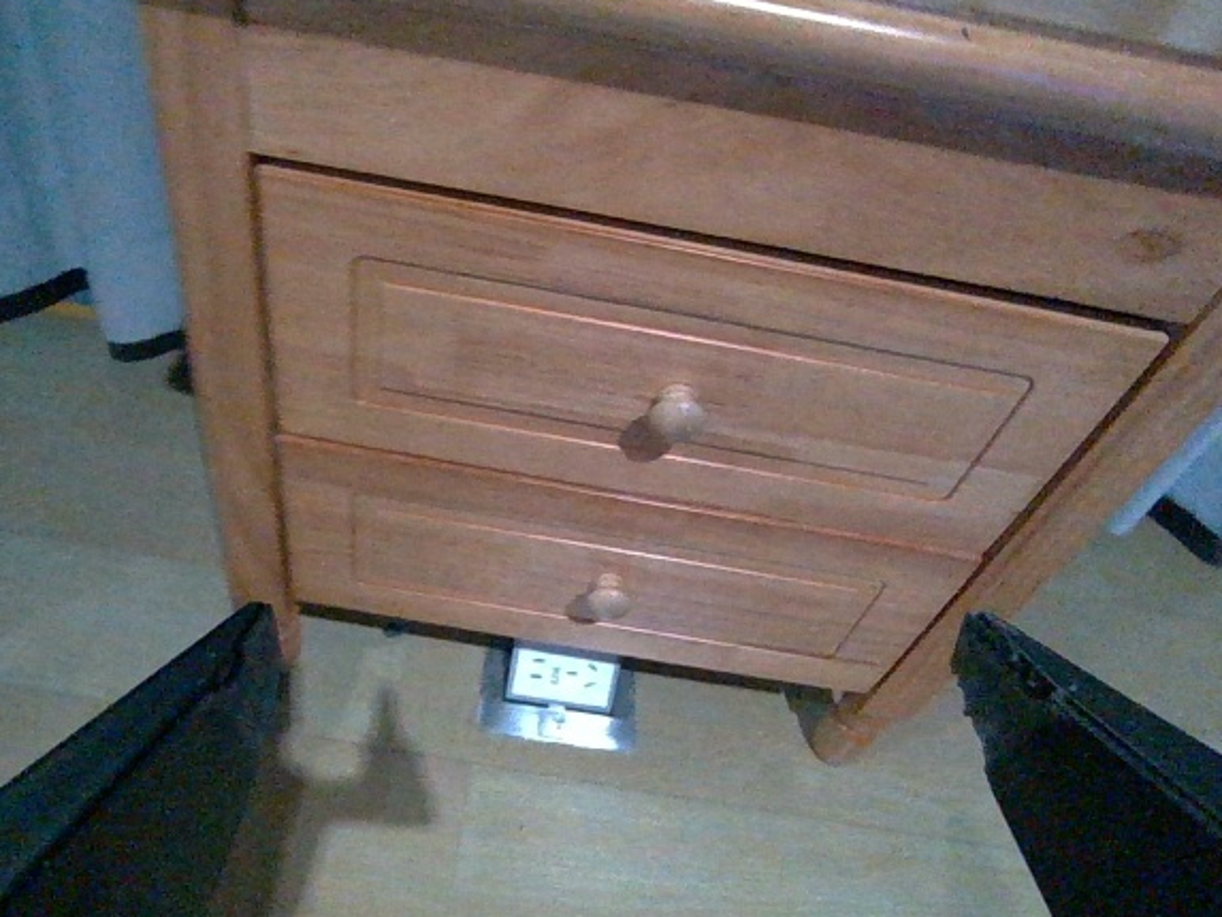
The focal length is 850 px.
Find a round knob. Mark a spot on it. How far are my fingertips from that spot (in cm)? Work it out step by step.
Where the fingertips would meet: pixel (613, 641), depth: about 10.2 cm
Round knob: pixel (674, 416), depth: about 36.2 cm
Forward = object depth - fingertip depth = 36.2 - 10.2 = 26.0 cm
Right of the fingertips: about 4.9 cm
Down from the fingertips: about -4.1 cm
Total distance = sqrt(forward^2 + right^2 + down^2) = sqrt(26.0^2 + 4.9^2 + (-4.1)^2) = 26.8 cm
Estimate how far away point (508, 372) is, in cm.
37.7
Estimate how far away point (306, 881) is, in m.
0.521
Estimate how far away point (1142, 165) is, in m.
0.285
